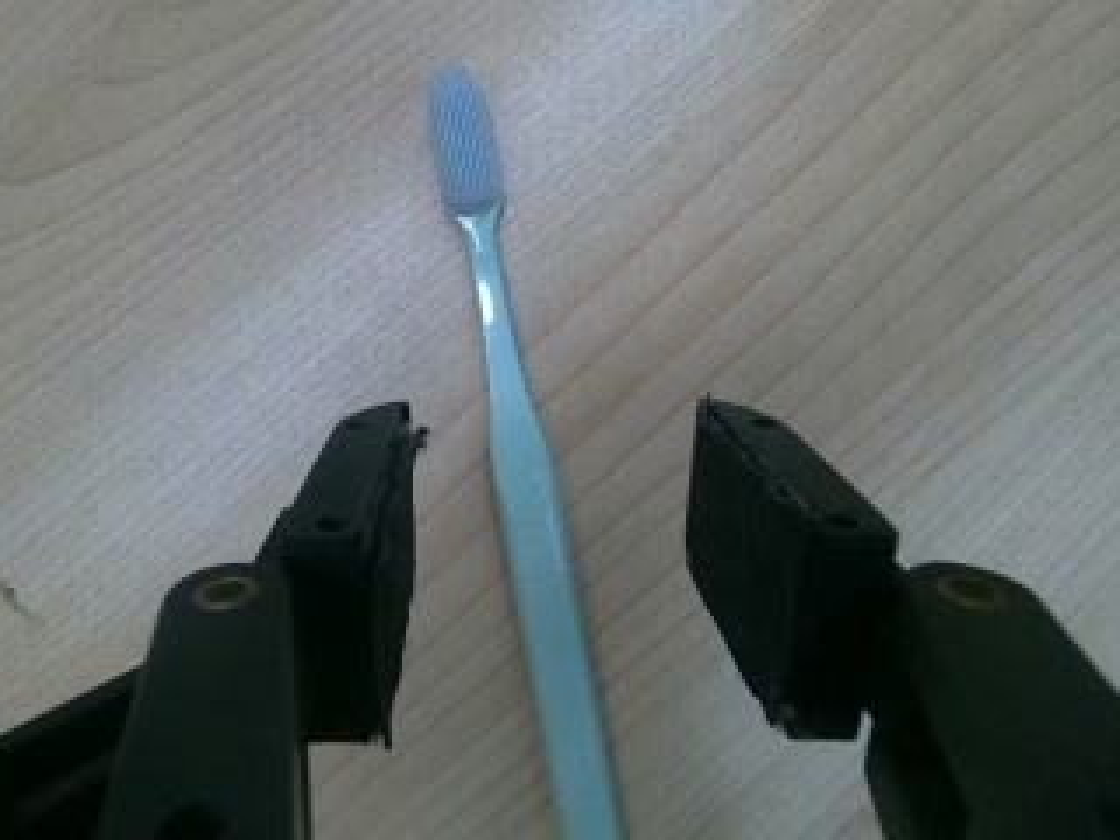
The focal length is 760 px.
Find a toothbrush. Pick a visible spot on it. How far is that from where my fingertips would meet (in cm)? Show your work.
Where the fingertips would meet: at (541, 470), depth ≈ 11.4 cm
Toothbrush: at (530, 505), depth ≈ 15.6 cm
Ahead = object depth - fingertip depth = 15.6 - 11.4 = 4.2 cm
Right of the fingertips ≈ 0.1 cm
Down from the fingertips ≈ 1.0 cm
Distance = sqrt(ahead^2 + right^2 + down^2) = sqrt(4.2^2 + 0.1^2 + 1.0^2) = 4.3 cm
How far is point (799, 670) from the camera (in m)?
0.077
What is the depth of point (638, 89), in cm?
15.3
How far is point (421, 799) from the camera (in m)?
0.168
